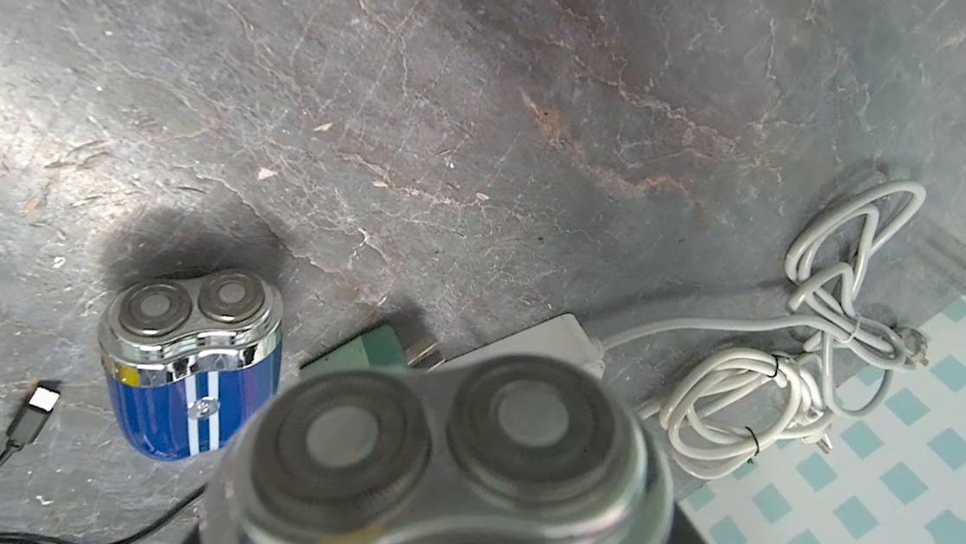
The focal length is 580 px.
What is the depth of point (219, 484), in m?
0.061
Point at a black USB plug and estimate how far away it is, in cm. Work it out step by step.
Pixel: (33, 414)
Endpoints: (13, 447), (52, 382)
Apparent size = sqrt((52 - 13)^2 + (447 - 382)^2) = 76 px
True size: about 2.6 cm
Depth = focal length * true size / apparent size = 580 * 2.6 / 76 = 19.8 cm
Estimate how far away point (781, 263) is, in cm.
39.3
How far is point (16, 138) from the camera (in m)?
0.155
